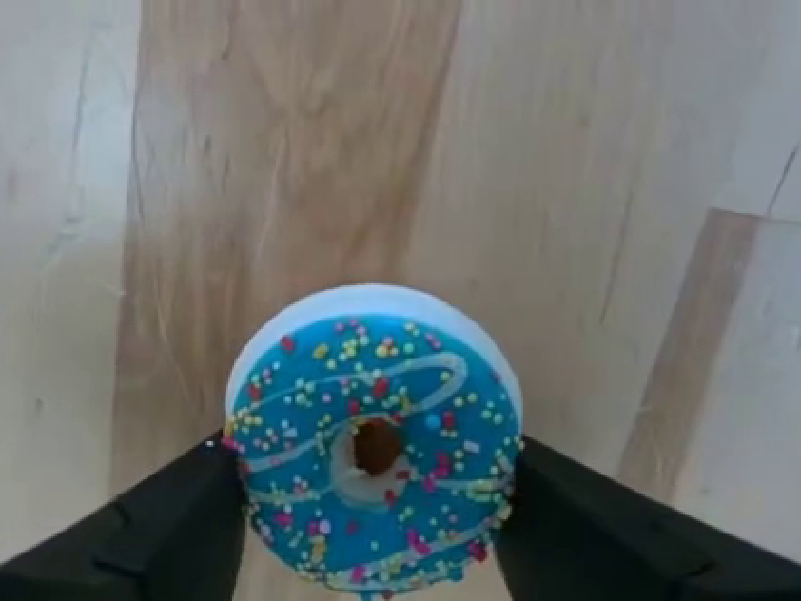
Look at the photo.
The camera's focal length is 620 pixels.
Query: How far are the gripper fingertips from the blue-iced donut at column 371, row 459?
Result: 16 mm
